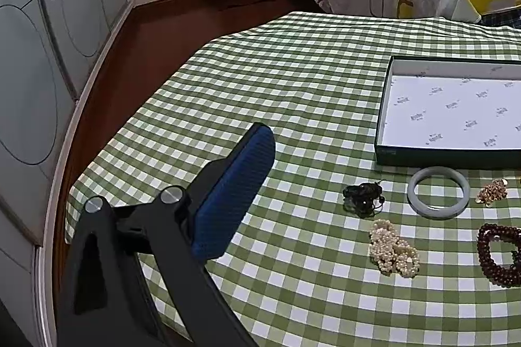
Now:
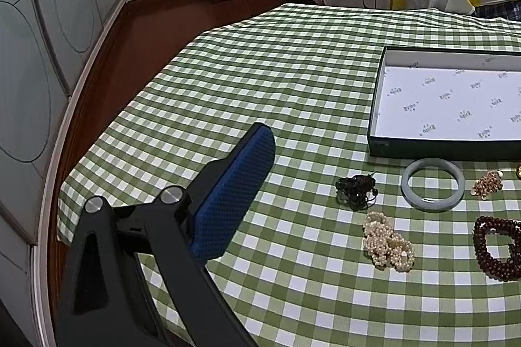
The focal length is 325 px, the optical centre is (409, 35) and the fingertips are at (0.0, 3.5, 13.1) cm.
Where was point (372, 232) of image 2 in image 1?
[379, 239]
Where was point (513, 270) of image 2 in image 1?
[516, 276]
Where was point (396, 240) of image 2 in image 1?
[402, 247]
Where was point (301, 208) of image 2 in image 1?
[309, 215]
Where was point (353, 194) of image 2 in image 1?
[360, 202]
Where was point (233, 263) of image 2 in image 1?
[242, 267]
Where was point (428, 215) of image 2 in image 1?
[433, 223]
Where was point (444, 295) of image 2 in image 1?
[449, 300]
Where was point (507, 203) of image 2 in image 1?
[511, 211]
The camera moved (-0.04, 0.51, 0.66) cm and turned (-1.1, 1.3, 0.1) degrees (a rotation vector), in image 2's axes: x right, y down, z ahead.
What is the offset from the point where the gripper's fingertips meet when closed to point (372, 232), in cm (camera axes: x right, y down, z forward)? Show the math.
Match in image 1: (379, 239)
Lens distortion: too large to triangulate
Estimated depth: about 26.4 cm
Right of the camera: about -3.5 cm
Down from the camera: about 18.6 cm
From the fingertips = (right, down, depth) - fingertips = (-3.5, 18.6, 26.4) - (0.0, 3.5, 13.1) = (-3.5, 15.1, 13.3) cm
Would the fingertips close on that exact spot? no
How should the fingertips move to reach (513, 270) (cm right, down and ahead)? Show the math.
Match in image 1: (516, 276)
Lens distortion: too large to triangulate
Estimated depth: about 22.2 cm
Right of the camera: about 9.3 cm
Down from the camera: about 21.0 cm
From the fingertips = (right, down, depth) - fingertips = (9.3, 21.0, 22.2) - (0.0, 3.5, 13.1) = (9.3, 17.5, 9.1) cm
Would the fingertips close on that exact spot? no
